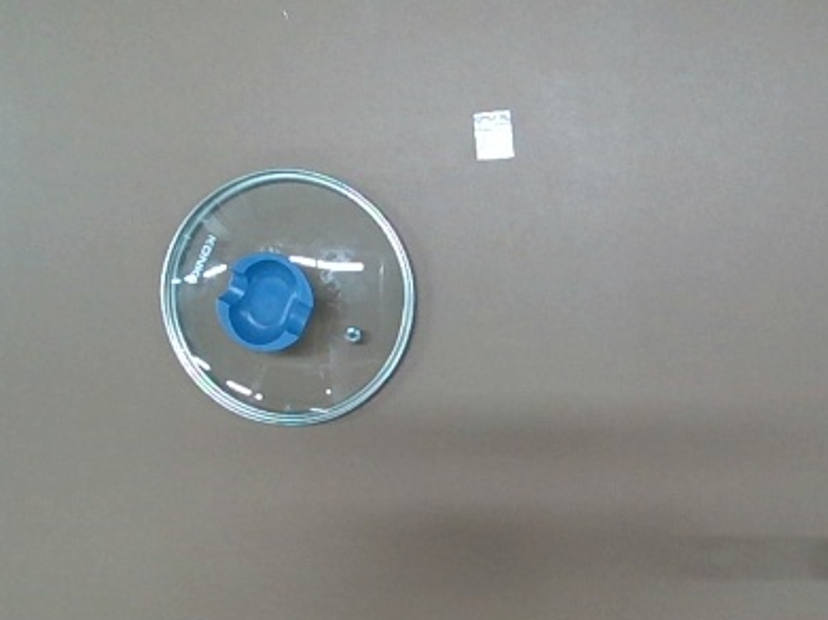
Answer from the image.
The blue knob would end up on which side, left or right, if the picture were turned through 360°?
Left.
To blur out the blue knob for privacy, which half of the image should I blur, right or left?
Left.
